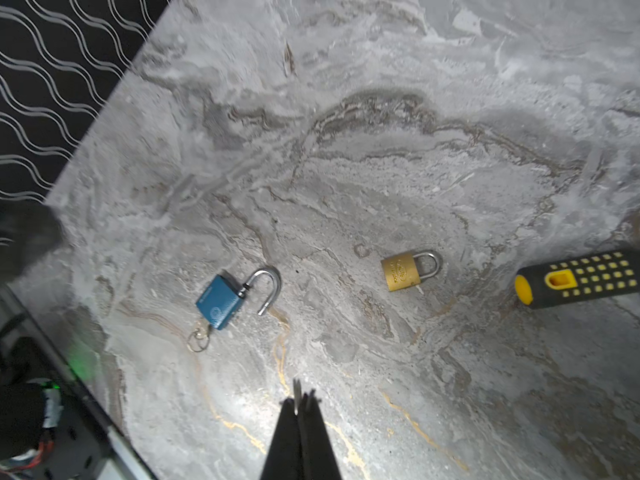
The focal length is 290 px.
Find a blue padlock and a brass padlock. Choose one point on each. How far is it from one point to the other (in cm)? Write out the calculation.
Blue padlock: at (221, 298), depth ≈ 26.5 cm
Brass padlock: at (401, 272), depth ≈ 22.1 cm
Gap across the image ≈ 15.3 cm
Depth gap = 26.5 - 22.1 = 4.4 cm
Distance = √(gap across the image² + depth gap²) = √(15.3² + 4.4²) = 15.9 cm
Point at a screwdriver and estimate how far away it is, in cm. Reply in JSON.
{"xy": [621, 272], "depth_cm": 16.5}
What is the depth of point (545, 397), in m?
0.180
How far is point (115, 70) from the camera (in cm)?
50.4
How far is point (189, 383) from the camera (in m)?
0.267
